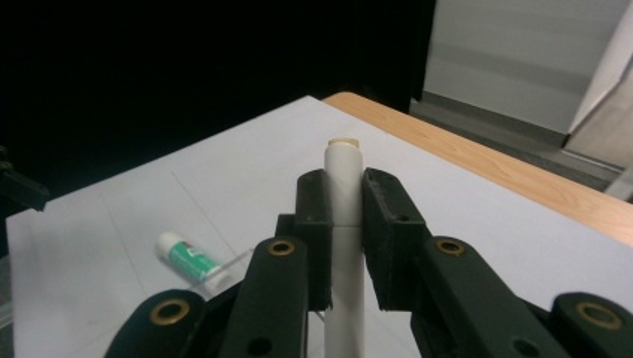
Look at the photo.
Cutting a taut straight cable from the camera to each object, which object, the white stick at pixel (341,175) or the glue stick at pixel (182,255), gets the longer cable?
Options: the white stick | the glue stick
the glue stick
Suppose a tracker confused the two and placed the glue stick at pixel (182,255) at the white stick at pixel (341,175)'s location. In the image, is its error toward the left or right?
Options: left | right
right
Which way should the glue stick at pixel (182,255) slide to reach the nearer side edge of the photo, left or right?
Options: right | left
left
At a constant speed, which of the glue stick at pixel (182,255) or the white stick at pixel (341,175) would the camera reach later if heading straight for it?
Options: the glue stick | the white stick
the glue stick
